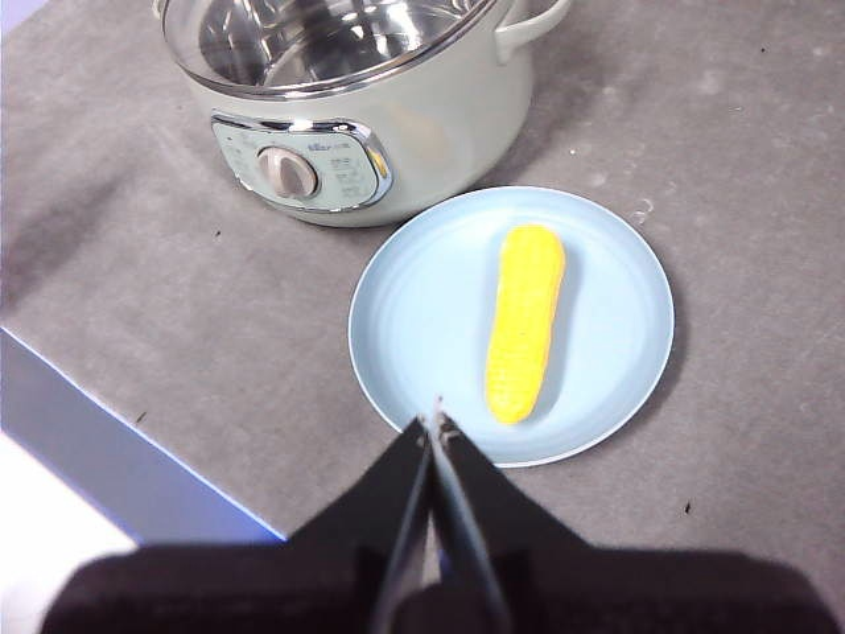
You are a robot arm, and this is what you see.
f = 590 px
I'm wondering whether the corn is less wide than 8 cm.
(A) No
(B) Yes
B
